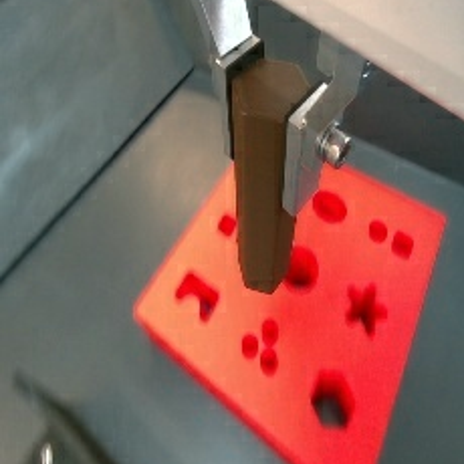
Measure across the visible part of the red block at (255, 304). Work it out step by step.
True span ~ 24.0 cm
Edges: (155, 275), (409, 349)
Apparent span = sqrt((409 - 155)**2 + (349 - 275)**2) = 265 px
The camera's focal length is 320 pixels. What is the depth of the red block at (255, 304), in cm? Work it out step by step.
Depth = focal length * true span / apparent span = 320 * 24.0 / 265 = 29.0 cm
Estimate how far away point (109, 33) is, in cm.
48.6
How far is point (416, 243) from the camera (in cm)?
31.0
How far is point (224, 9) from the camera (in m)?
0.122
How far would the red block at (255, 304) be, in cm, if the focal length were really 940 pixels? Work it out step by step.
Depth = focal length * true span / apparent span = 940 * 24.0 / 265 = 85.1 cm
